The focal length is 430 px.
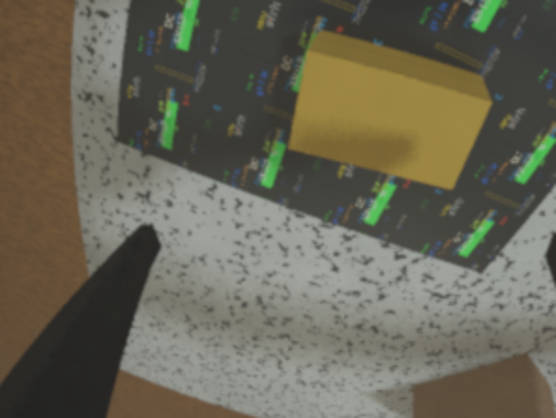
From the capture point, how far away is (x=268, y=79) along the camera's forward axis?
7.27 inches

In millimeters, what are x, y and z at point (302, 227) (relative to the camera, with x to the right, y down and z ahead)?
(15, 12, 267)

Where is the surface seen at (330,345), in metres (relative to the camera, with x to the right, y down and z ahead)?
(0.041, 0.115, 0.351)

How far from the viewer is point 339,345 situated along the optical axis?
1.141 ft

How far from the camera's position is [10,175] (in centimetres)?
134.1

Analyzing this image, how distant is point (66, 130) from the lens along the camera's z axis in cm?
113.3

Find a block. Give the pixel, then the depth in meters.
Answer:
[386,109], 0.151 meters

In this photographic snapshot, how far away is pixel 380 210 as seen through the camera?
21.7 cm

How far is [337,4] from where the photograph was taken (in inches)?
6.11

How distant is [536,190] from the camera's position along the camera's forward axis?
185mm

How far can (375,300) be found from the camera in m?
0.30
